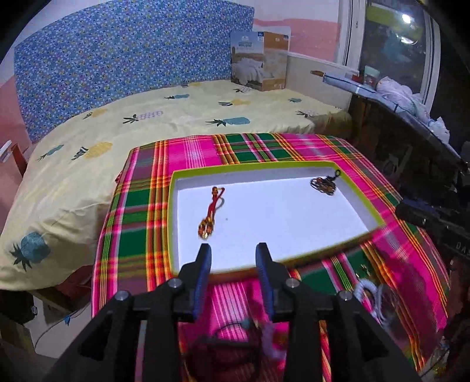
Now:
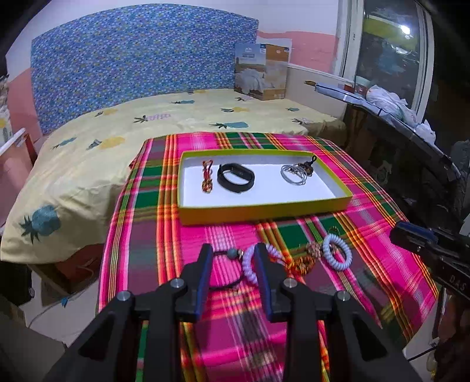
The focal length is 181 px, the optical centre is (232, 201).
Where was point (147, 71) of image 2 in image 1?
[137, 66]
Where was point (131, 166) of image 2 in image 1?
[117, 182]
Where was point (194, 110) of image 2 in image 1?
[188, 106]
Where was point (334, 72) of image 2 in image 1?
[337, 61]
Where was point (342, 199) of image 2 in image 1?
[372, 230]
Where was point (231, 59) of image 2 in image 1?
[226, 49]
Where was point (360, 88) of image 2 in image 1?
[370, 79]
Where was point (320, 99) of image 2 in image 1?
[323, 89]
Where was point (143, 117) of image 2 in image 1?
[133, 116]
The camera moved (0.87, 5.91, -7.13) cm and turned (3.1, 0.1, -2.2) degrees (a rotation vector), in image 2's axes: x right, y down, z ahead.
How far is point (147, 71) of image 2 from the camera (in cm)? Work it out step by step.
Same point in image 1: (137, 66)
Lens distortion: too large to triangulate
Estimated depth ≈ 96.8 cm
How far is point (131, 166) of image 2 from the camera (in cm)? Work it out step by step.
Same point in image 1: (117, 182)
Lens distortion: too large to triangulate
Estimated depth ≈ 44.6 cm
